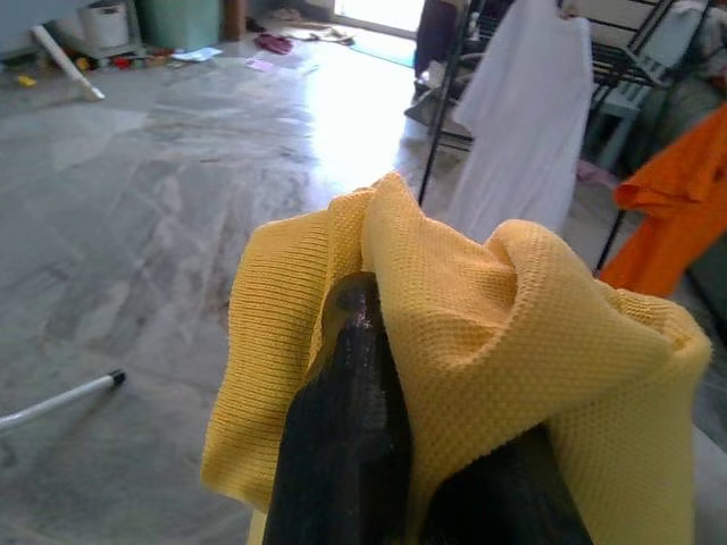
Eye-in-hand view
lens-to-surface at column 92, row 271 distance - 108 centimetres
larger camera distance the surface at column 141, row 372 or the surface at column 684, row 351 - the surface at column 141, row 372
the surface at column 177, row 350–the cloth at column 501, row 330 distance - 101 centimetres
the cloth at column 501, row 330 vs the surface at column 315, row 281 closest - the cloth at column 501, row 330
